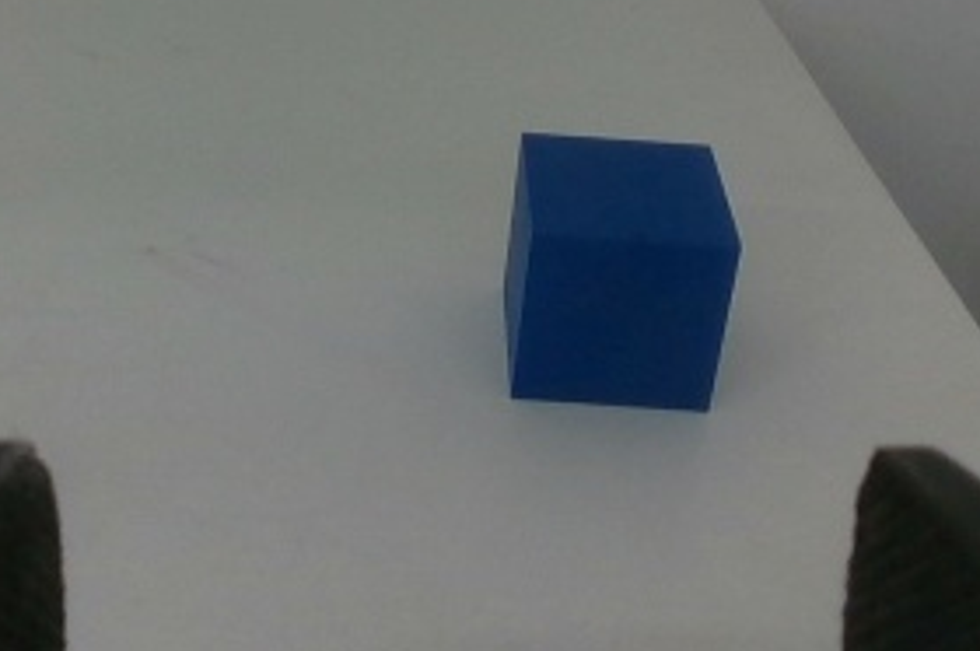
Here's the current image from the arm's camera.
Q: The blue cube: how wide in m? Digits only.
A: 0.053
